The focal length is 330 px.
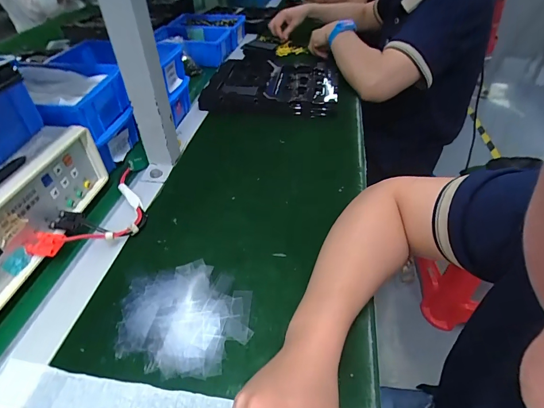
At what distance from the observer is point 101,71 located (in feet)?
1.651

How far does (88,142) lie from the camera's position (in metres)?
0.435

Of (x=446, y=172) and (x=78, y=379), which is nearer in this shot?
(x=78, y=379)

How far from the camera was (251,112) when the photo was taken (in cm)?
63.7

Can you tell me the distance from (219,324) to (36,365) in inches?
6.61

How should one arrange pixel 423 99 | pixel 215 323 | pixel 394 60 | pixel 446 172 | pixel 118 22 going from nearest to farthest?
pixel 215 323
pixel 118 22
pixel 394 60
pixel 423 99
pixel 446 172

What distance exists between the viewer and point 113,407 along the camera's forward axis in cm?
28.4

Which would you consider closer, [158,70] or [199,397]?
[199,397]

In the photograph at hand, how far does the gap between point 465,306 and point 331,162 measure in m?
0.734

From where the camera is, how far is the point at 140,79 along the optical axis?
1.411ft

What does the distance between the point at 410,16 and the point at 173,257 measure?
0.655m

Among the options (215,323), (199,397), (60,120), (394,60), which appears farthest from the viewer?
(394,60)

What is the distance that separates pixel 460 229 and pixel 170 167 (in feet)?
1.323

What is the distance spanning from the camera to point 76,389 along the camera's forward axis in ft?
0.962

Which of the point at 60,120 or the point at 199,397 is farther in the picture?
the point at 60,120

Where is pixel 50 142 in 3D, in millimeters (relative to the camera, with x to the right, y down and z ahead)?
(-267, -74, 401)

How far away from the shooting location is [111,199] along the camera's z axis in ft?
1.721

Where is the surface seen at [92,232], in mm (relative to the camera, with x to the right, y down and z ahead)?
(-216, 34, 401)

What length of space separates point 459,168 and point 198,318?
0.891 m

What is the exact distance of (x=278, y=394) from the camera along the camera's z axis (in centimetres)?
22.8

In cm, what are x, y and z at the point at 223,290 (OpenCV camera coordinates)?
(-5.3, 9.4, 36.3)

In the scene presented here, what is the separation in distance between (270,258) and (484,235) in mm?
217

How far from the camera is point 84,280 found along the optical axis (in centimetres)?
37.3
